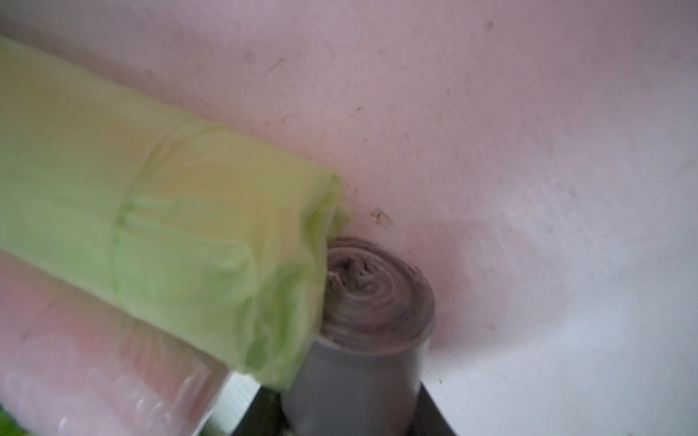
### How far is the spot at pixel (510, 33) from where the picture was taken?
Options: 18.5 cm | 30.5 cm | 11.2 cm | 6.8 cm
6.8 cm

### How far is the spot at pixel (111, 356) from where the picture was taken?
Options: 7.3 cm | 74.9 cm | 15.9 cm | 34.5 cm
7.3 cm

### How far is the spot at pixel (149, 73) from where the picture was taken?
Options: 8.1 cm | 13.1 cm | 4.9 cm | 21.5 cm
8.1 cm

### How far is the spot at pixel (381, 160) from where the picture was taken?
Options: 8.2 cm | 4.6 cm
8.2 cm

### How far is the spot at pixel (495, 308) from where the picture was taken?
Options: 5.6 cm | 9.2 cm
9.2 cm

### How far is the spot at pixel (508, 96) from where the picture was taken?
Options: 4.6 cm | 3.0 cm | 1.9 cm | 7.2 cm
7.2 cm

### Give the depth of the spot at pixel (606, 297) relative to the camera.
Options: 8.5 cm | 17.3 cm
8.5 cm

